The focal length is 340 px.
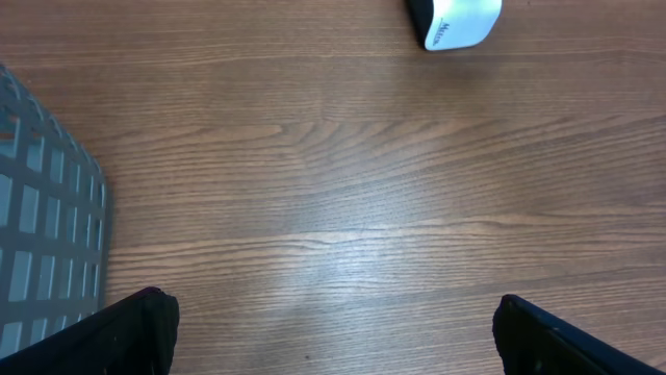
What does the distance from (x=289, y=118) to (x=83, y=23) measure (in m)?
0.258

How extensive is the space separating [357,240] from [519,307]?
26.7 cm

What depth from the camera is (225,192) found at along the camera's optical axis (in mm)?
346

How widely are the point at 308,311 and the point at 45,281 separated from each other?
204 millimetres

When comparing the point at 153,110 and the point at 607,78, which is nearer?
the point at 153,110

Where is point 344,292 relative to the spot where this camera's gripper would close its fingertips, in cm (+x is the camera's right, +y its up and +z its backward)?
(1.1, -6.9, -23.9)

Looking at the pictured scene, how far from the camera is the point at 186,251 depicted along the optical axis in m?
0.326

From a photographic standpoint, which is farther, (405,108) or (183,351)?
(405,108)

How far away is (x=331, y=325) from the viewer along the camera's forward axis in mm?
324

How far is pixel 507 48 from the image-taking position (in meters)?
0.449

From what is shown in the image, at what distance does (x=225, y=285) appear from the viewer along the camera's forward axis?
0.322 metres

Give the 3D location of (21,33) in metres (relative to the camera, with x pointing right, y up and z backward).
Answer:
(-0.341, 0.168, -0.366)

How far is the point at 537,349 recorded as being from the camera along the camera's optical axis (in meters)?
0.078

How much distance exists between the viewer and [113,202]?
0.328 m

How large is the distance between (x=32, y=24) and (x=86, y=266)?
11.83 inches

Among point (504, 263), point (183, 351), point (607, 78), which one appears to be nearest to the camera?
point (183, 351)

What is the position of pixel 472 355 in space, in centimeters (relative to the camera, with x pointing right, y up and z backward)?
(13.8, -16.6, -33.4)

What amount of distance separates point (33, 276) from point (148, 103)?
0.224 m

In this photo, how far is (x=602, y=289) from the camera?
371 mm

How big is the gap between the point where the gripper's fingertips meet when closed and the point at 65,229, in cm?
22.5

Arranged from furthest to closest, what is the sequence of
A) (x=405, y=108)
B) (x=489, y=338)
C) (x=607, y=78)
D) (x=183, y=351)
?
(x=607, y=78) → (x=405, y=108) → (x=489, y=338) → (x=183, y=351)

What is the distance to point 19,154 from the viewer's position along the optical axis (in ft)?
0.593

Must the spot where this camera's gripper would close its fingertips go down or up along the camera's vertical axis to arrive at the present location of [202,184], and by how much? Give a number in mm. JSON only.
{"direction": "up", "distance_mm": 37}

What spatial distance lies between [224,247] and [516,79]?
1.352 ft

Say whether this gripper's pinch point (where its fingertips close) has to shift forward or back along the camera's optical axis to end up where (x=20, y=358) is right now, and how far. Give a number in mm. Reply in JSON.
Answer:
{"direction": "back", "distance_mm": 39}

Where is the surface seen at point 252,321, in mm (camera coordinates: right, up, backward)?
(-77, -125, -316)

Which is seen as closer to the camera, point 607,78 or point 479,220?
point 479,220
